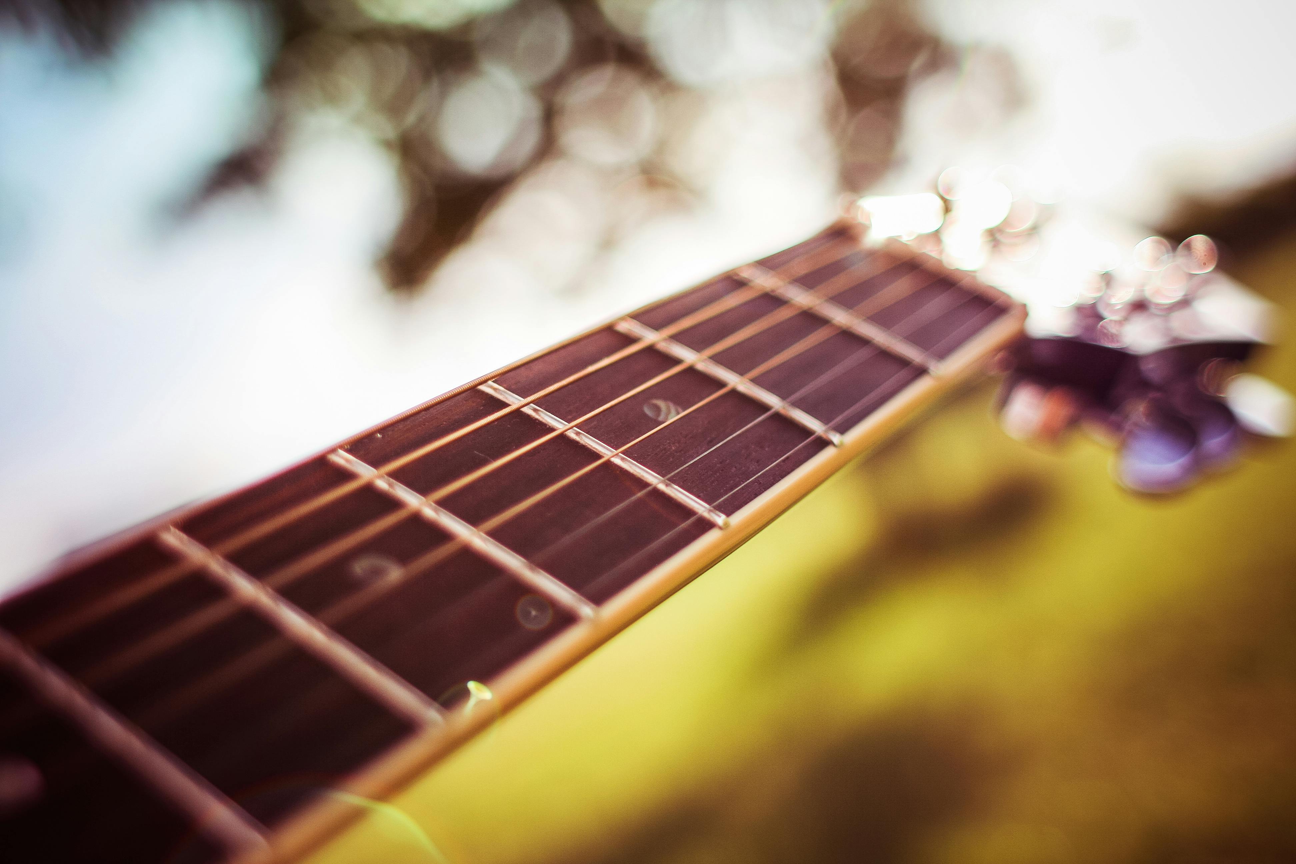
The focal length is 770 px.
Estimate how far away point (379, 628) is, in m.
0.092
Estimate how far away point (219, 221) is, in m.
0.232
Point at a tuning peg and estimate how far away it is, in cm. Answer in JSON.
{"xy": [1157, 452], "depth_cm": 17.7}
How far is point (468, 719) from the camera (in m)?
0.083
